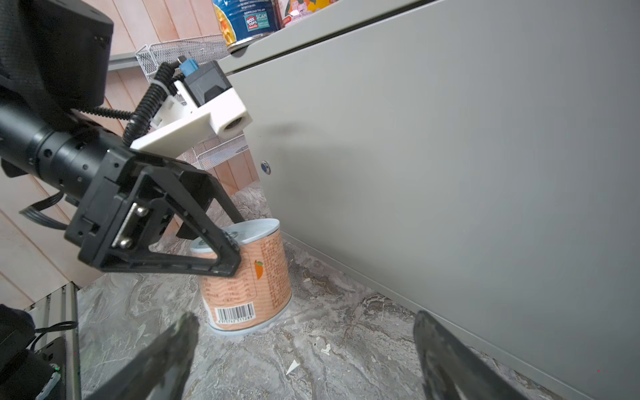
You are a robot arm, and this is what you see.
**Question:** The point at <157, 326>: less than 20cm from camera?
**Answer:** No.

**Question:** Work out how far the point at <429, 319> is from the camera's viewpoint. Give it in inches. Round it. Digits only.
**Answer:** 3

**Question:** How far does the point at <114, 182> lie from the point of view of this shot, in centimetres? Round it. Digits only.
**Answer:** 13

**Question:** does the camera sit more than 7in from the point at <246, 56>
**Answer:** Yes.

